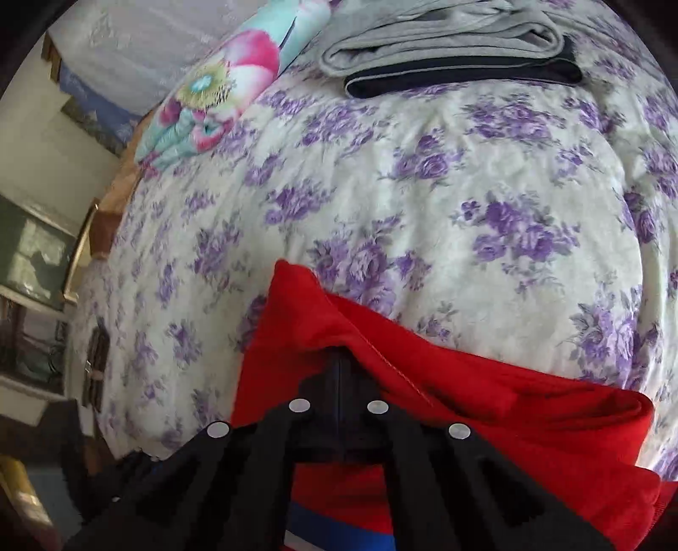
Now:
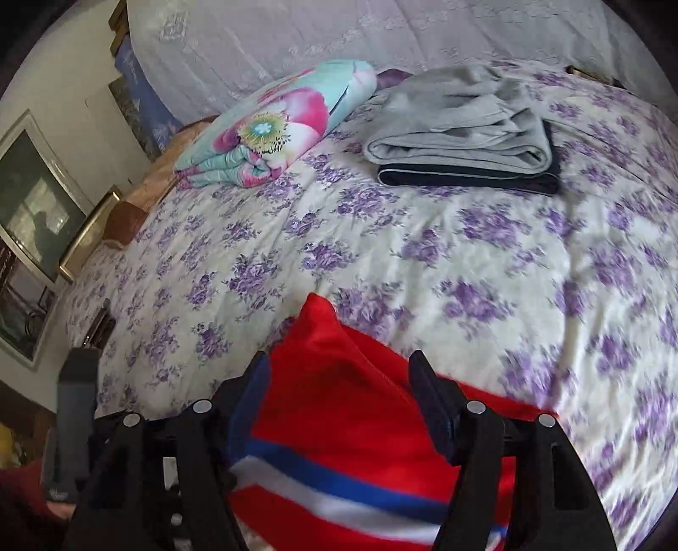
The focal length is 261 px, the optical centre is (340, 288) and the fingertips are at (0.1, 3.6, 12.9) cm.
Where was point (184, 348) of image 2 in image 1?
[162, 357]
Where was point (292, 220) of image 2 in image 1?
[251, 170]
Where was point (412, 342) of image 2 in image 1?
[432, 309]
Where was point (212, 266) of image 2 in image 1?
[173, 252]
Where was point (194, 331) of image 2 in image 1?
[168, 334]
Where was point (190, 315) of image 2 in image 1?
[160, 316]
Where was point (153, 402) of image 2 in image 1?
[147, 425]
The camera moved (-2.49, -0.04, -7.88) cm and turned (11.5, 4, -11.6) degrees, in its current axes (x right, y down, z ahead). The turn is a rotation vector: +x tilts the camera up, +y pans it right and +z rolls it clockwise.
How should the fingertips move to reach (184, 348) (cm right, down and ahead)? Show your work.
Match in image 1: (162, 357)
Lens distortion: too large to triangulate
Estimated depth ~ 26.8 cm
Right of the camera ~ -18.9 cm
Down from the camera ~ 7.2 cm
Offset = (right, down, depth) - fingertips = (-18.9, 7.2, 26.8) - (0.1, 3.6, 12.9) = (-19.0, 3.6, 13.9) cm
Between the fingers? no
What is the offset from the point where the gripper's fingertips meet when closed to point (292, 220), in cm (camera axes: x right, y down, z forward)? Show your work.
Match in image 1: (251, 170)
Lens distortion: too large to triangulate
Estimated depth ~ 33.5 cm
Right of the camera ~ -6.4 cm
Down from the camera ~ -9.1 cm
Offset = (right, down, depth) - fingertips = (-6.4, -9.1, 33.5) - (0.1, 3.6, 12.9) = (-6.5, -12.7, 20.6) cm
Between the fingers? no
